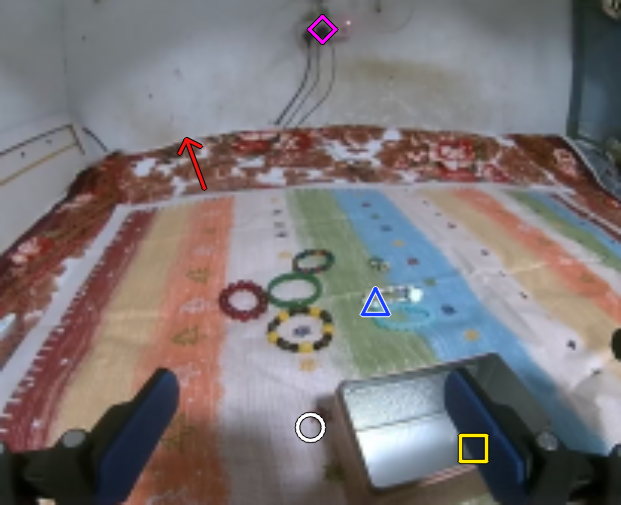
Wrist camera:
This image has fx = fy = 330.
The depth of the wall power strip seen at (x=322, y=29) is 88.1 centimeters.
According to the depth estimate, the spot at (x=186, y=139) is 110.4 centimeters from the camera.
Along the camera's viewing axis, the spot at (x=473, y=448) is 7.7 centimeters out.
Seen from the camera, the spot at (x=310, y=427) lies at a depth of 25.1 centimeters.
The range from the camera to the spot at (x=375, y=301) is 40.5 centimeters.
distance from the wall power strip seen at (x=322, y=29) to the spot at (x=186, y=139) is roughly 62.4 centimeters
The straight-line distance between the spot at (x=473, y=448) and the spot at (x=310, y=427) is 20.2 centimeters.
